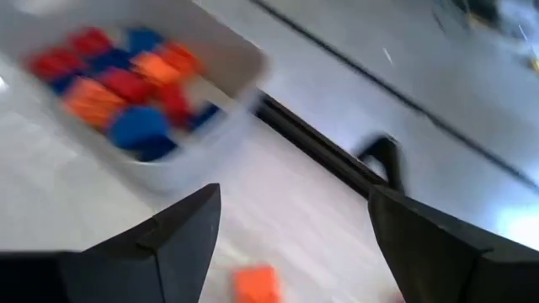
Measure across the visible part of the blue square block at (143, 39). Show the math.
Actual size ≈ 3.2 cm
Edge pixels: (129, 43), (160, 35)
Size in the image = √((160 − 129)² + (43 − 35)²) = 32 px
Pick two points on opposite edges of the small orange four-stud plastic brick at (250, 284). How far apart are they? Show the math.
Actual size ≈ 3.2 cm
Edge pixels: (235, 284), (278, 284)
Size in the image = 278 − 235 = 43 px
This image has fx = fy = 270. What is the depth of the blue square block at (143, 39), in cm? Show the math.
Distance from the camera = focal length × actual size ÷ size in the image = 270 × 3.2 ÷ 32 = 27.0 cm
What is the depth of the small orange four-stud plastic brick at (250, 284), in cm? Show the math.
Distance from the camera = focal length × actual size ÷ size in the image = 270 × 3.2 ÷ 43 = 20.1 cm
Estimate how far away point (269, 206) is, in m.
0.25
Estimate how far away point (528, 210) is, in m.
0.32
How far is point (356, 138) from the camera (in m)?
0.31
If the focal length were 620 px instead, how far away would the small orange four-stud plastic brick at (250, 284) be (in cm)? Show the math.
Distance from the camera = focal length × actual size ÷ size in the image = 620 × 3.2 ÷ 43 = 46.1 cm
